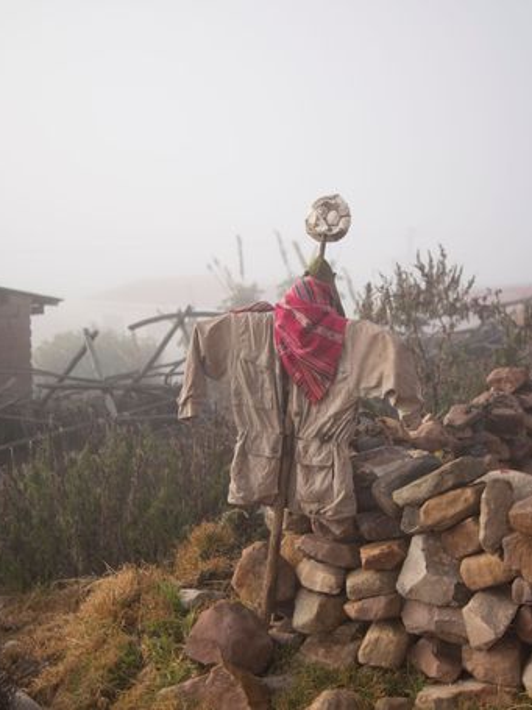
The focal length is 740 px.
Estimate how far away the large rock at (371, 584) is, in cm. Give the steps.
Opposite edges: (345, 583), (396, 583)
Actual size ≈ 22.6 cm
Size in pixels = 396 - 345 = 51 px
Distance from the camera = focal length * actual size / size in pixels = 740 * 22.6 / 51 = 327.9 cm
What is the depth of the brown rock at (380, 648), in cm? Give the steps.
Opposite edges: (359, 645), (409, 645)
Actual size ≈ 22.2 cm
Size in pixels = 409 - 359 = 50 px
Distance from the camera = focal length * actual size / size in pixels = 740 * 22.2 / 50 = 328.6 cm
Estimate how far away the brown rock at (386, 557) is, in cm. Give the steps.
Opposite edges: (359, 557), (407, 552)
Actual size ≈ 21.2 cm
Size in pixels = sqrt((407 - 359)^2 + (557 - 552)^2) = 48 px
Distance from the camera = focal length * actual size / size in pixels = 740 * 21.2 / 48 = 326.8 cm
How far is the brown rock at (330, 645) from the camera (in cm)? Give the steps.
Opposite edges: (300, 646), (359, 645)
Actual size ≈ 26.9 cm
Size in pixels = sqrt((359 - 300)^2 + (646 - 645)^2) = 59 px
Distance from the camera = focal length * actual size / size in pixels = 740 * 26.9 / 59 = 337.4 cm
